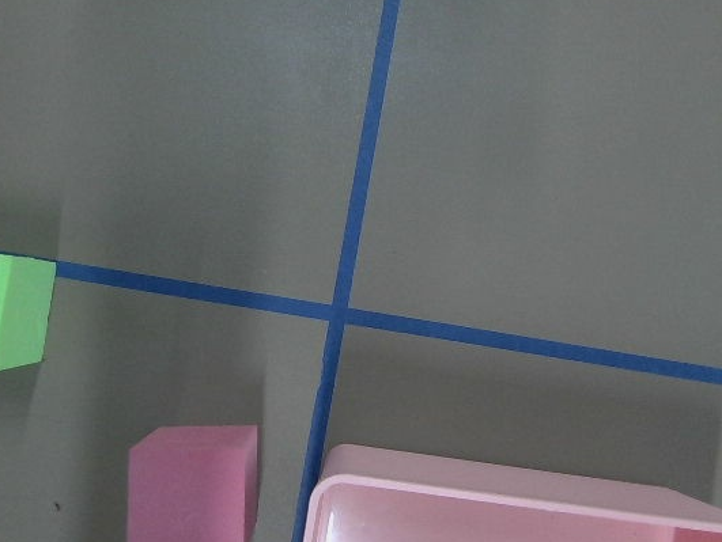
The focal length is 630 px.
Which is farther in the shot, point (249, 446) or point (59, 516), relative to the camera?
point (59, 516)

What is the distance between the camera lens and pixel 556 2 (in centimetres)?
40.6

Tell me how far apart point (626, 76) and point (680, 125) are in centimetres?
4.8

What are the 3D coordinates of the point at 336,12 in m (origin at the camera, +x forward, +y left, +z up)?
(0.396, 0.015, 0.163)

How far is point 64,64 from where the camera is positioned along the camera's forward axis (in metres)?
0.384

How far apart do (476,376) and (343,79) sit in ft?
0.675

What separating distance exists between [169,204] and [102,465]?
0.539ft

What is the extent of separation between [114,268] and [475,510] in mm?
269

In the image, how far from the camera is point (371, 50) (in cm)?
39.7

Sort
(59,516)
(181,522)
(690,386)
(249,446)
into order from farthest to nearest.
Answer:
1. (690,386)
2. (59,516)
3. (249,446)
4. (181,522)

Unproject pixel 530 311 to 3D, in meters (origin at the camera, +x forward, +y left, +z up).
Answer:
(0.400, -0.108, -0.026)

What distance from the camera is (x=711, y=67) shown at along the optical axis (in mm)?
413

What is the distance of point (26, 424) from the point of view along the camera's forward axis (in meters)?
0.377

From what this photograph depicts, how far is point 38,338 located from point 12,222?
0.074 m

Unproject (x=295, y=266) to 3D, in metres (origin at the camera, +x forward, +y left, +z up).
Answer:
(0.391, 0.041, 0.003)

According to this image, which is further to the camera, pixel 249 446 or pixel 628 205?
pixel 628 205

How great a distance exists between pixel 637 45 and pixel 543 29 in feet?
0.206

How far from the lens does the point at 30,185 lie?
381mm

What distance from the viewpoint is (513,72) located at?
15.87 inches

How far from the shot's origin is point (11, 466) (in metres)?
0.376

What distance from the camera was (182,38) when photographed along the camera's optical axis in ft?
1.277

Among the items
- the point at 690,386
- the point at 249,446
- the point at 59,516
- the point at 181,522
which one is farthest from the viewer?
the point at 690,386

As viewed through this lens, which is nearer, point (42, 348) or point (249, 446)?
point (249, 446)
